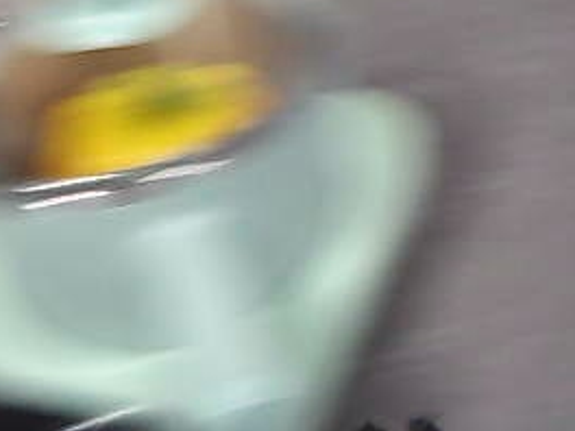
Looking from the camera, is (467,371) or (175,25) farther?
(467,371)

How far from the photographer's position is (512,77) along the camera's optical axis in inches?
21.64

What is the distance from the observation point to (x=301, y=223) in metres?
0.375

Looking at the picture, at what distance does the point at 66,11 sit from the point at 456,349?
212mm

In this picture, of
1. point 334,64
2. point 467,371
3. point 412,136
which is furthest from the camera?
point 412,136

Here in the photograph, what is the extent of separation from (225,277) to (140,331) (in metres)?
0.066

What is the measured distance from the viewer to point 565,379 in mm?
406

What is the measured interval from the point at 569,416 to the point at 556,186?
0.135 meters

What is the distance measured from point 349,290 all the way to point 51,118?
143 millimetres

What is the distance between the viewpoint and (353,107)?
0.464 metres

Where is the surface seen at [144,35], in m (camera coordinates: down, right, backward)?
(-0.063, -0.050, -0.354)

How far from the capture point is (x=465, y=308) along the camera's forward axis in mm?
442

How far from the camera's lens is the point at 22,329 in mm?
407

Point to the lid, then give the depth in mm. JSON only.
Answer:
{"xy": [123, 29], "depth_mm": 352}

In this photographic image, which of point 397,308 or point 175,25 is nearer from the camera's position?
point 175,25

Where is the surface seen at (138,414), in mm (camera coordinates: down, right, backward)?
(69, -51, -345)

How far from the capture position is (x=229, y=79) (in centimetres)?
41.7

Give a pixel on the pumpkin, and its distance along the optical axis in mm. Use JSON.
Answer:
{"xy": [147, 116], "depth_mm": 406}

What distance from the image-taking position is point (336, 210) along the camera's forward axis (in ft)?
1.308
